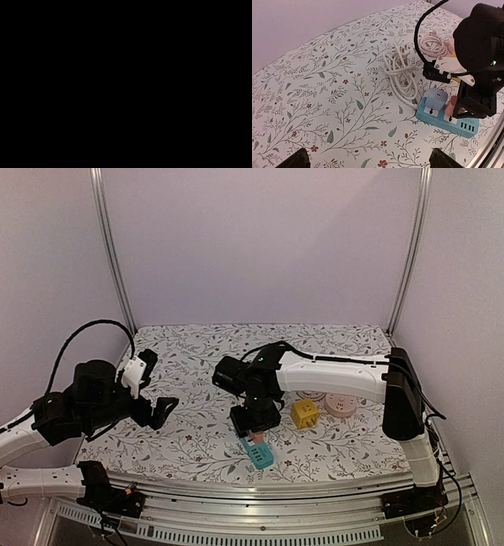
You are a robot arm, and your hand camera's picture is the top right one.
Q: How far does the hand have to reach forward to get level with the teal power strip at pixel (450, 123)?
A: 5.9 in
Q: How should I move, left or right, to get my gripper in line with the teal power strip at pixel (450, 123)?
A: right
